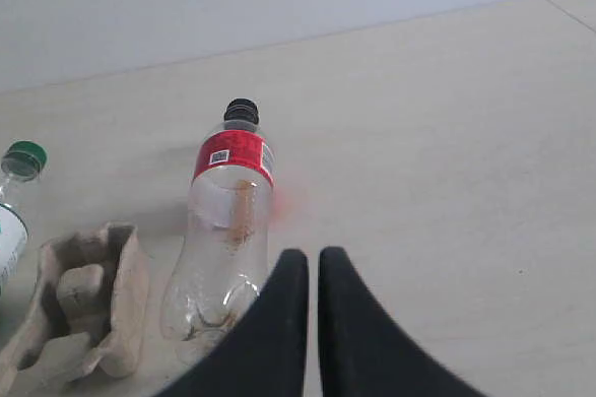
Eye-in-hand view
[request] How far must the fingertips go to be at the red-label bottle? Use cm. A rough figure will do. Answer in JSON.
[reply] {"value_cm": 25}
